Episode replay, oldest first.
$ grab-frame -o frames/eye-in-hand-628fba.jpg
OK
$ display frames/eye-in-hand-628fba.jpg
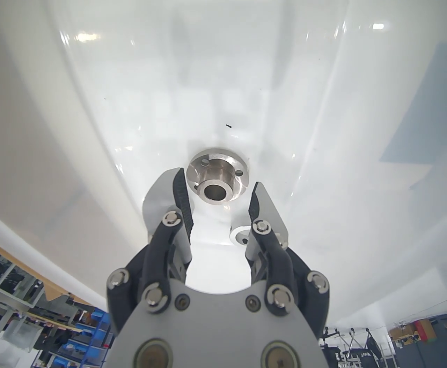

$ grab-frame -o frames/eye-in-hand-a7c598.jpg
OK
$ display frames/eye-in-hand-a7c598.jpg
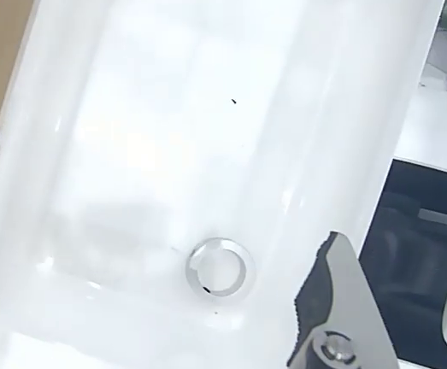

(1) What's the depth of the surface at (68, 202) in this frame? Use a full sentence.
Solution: Measured from the camera, the surface at (68, 202) is 29.7 centimetres away.
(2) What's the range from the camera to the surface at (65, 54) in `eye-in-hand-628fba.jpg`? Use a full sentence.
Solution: The surface at (65, 54) in `eye-in-hand-628fba.jpg` appears at a camera distance of 10.4 centimetres.
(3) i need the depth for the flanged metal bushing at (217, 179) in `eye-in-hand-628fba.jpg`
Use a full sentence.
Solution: The depth of the flanged metal bushing at (217, 179) in `eye-in-hand-628fba.jpg` is 12.9 centimetres.
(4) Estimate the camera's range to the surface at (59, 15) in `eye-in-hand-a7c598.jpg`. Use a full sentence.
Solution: The surface at (59, 15) in `eye-in-hand-a7c598.jpg` lies at roughly 29.7 centimetres from the camera.
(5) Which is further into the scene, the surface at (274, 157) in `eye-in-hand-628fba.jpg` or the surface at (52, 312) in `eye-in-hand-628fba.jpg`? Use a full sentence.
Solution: Comparing how far the surface at (274, 157) in `eye-in-hand-628fba.jpg` and the surface at (52, 312) in `eye-in-hand-628fba.jpg` are from the camera, the farther is the surface at (52, 312) in `eye-in-hand-628fba.jpg`.
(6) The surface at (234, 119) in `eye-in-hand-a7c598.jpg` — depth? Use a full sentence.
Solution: By my estimate, the surface at (234, 119) in `eye-in-hand-a7c598.jpg` is 32.5 centimetres from the camera.
